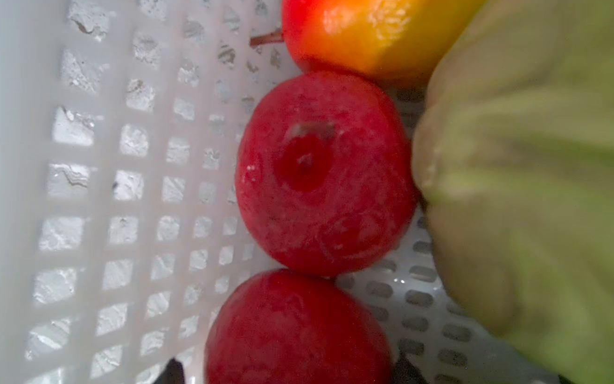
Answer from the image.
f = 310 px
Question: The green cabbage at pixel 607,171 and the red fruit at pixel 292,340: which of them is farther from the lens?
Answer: the red fruit

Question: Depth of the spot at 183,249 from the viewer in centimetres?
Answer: 10.1 centimetres

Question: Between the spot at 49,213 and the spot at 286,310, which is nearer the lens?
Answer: the spot at 49,213

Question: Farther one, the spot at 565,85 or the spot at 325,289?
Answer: the spot at 325,289

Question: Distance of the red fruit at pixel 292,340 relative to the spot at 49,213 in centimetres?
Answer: 6.5 centimetres

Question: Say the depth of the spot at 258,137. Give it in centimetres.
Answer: 9.0 centimetres

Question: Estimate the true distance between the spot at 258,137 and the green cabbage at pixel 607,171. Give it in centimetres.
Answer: 7.2 centimetres

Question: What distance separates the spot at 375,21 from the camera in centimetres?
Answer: 8.9 centimetres

